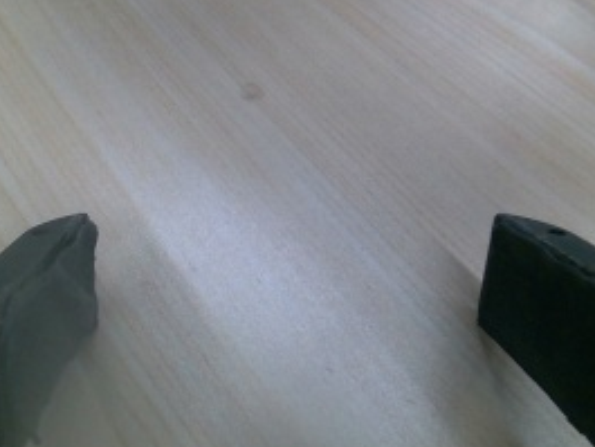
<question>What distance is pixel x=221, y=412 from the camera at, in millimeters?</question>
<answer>About 92 millimeters from the camera.</answer>
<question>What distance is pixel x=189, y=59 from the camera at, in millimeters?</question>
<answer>About 133 millimeters from the camera.</answer>
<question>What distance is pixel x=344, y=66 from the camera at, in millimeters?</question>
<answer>About 136 millimeters from the camera.</answer>
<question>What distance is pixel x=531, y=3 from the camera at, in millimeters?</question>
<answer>About 153 millimeters from the camera.</answer>
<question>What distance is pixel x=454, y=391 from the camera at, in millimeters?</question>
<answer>About 98 millimeters from the camera.</answer>
